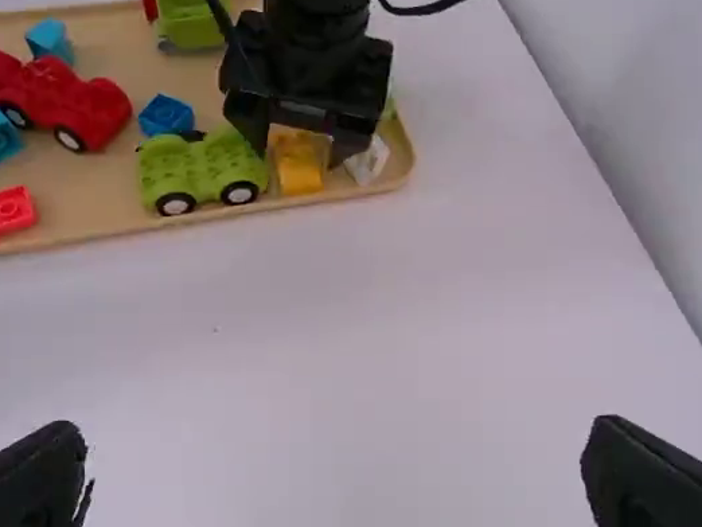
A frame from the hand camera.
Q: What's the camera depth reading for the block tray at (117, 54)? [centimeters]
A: 47.7cm
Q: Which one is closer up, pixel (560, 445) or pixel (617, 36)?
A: pixel (560, 445)
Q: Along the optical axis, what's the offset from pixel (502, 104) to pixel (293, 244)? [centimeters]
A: -10.5cm
